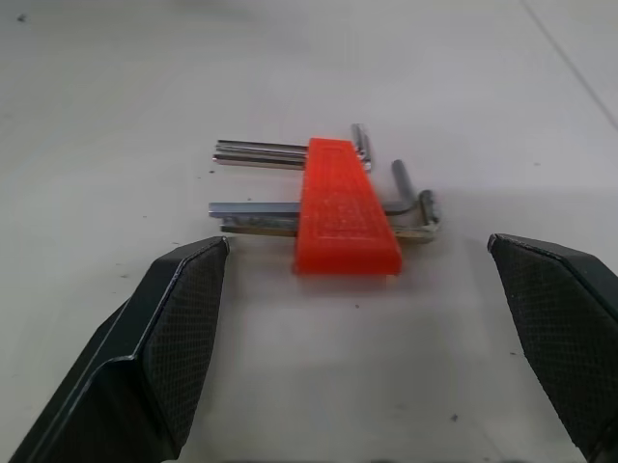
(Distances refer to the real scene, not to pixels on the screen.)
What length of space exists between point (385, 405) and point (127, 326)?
0.058m

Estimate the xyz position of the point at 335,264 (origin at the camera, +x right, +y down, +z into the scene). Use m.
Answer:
(0.007, 0.008, 0.091)

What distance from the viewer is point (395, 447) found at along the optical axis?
0.080 m

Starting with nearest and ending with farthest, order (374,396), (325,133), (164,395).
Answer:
1. (164,395)
2. (374,396)
3. (325,133)

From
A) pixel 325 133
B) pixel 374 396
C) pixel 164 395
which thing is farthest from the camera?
pixel 325 133

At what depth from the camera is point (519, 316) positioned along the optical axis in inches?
3.49

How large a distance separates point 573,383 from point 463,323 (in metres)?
0.028

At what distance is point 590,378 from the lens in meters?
0.065

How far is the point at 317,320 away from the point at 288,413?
2.3 cm

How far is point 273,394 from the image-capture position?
3.34 inches

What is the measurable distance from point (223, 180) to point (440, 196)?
67 millimetres

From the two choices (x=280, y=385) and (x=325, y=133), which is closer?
(x=280, y=385)

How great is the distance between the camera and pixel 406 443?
8.1 cm

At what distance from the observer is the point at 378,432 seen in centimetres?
8.2

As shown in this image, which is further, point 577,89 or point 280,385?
point 577,89

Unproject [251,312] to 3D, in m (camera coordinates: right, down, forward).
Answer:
(-0.013, 0.020, 0.095)

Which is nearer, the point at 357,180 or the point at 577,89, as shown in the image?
the point at 357,180

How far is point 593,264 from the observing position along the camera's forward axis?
0.071m

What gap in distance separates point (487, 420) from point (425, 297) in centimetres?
3.1

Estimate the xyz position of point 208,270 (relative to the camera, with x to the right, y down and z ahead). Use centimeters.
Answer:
(-2.2, 0.9, 8.7)

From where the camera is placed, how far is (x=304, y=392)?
86 mm

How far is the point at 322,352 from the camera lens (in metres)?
0.091

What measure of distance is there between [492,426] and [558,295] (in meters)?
0.033
